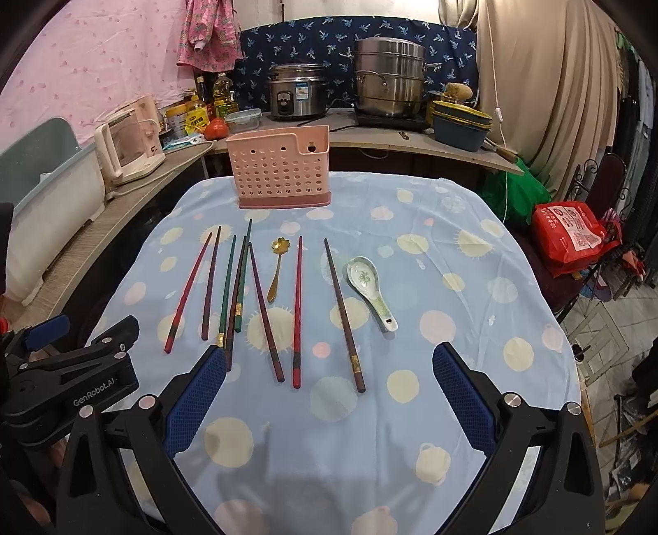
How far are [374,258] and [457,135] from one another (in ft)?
2.123

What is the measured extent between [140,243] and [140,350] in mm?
524

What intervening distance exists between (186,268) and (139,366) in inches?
7.00

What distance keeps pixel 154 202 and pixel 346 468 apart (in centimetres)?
85.1

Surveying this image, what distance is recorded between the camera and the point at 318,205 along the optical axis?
18.56 inches

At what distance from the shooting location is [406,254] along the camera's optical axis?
36.4cm

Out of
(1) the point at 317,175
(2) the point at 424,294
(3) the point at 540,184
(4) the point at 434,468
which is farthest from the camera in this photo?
(3) the point at 540,184

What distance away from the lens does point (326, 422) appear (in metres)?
0.211

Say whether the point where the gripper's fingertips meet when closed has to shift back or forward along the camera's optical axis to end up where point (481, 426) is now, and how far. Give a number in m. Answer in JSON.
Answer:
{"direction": "back", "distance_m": 0.068}

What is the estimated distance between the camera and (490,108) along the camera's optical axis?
0.798 metres

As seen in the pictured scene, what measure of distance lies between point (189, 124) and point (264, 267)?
885 millimetres

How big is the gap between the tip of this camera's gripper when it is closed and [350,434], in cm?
13.1

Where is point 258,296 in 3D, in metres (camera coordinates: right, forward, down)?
(-0.093, 0.321, 0.025)

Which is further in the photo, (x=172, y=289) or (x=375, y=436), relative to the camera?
(x=172, y=289)

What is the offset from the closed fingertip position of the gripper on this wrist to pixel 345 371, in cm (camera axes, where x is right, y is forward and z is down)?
(1.4, 12.0, 6.1)

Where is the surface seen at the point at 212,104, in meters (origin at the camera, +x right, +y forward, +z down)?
(-0.561, 0.910, -0.815)

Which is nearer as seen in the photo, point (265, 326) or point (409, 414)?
point (409, 414)

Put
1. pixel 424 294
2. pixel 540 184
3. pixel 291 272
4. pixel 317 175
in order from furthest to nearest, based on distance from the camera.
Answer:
pixel 540 184, pixel 317 175, pixel 291 272, pixel 424 294

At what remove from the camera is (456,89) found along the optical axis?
2.380 ft

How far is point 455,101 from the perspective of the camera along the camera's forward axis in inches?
30.47

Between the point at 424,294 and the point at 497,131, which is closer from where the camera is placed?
the point at 424,294

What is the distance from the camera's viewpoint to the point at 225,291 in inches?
12.88

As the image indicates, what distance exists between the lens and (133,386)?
3.56 inches

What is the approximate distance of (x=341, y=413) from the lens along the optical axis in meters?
0.217

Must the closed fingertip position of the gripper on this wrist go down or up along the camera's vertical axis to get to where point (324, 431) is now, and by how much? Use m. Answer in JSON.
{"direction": "down", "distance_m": 0.106}

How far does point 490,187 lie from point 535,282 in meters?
0.699

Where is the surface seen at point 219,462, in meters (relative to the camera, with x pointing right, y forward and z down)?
(-0.105, 0.176, 0.175)
